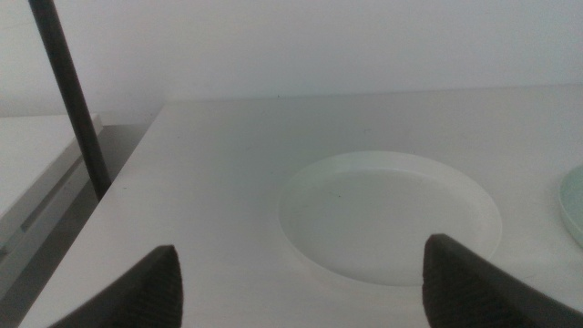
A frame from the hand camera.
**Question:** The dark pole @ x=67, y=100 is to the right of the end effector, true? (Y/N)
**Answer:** N

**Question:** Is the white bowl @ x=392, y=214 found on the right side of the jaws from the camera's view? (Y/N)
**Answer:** Y

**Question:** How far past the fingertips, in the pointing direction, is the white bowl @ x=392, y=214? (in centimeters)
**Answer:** 23.9 centimeters

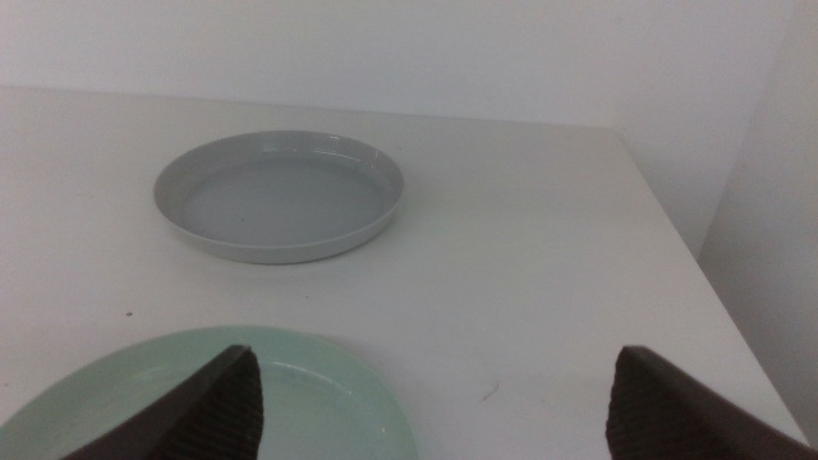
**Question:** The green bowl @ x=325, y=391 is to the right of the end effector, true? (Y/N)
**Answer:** N

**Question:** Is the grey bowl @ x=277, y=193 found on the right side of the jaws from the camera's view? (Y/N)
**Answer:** N

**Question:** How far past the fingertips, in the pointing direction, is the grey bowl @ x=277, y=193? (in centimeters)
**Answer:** 34.5 centimeters

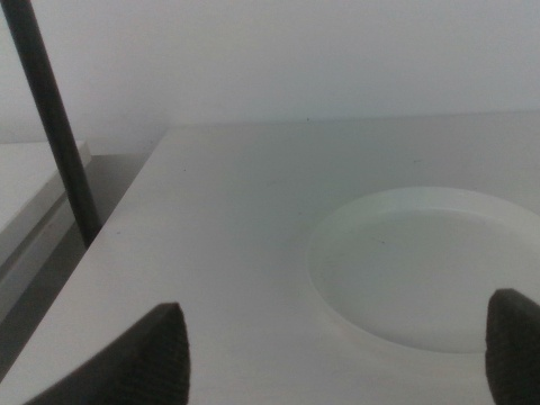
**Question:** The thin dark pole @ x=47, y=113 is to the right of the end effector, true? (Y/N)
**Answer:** N

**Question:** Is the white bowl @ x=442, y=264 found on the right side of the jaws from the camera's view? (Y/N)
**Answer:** Y

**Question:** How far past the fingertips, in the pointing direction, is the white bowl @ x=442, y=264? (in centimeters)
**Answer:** 23.7 centimeters

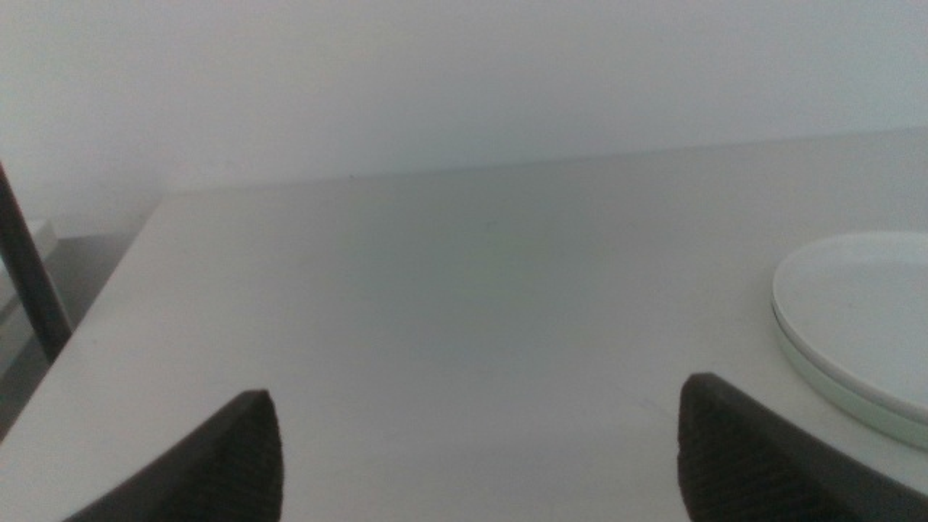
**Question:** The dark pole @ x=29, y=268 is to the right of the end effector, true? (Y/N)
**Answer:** N

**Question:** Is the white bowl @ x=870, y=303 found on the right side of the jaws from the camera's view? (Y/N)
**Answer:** Y

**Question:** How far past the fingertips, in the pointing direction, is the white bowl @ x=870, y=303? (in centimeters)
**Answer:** 28.3 centimeters

